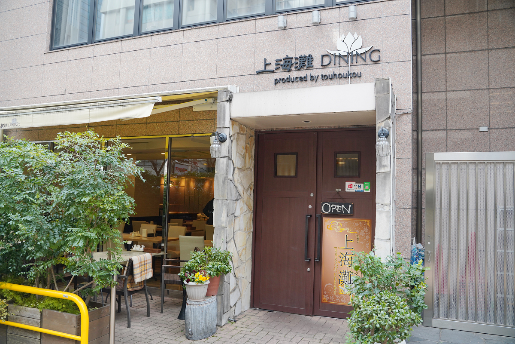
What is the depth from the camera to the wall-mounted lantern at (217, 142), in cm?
479.1
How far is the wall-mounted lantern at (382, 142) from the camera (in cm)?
408.8
